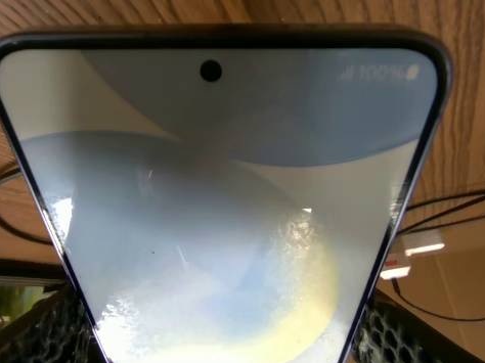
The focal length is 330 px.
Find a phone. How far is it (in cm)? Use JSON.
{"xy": [220, 144], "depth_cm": 6.3}
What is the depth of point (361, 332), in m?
0.09
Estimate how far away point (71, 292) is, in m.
0.08
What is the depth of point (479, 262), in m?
0.81
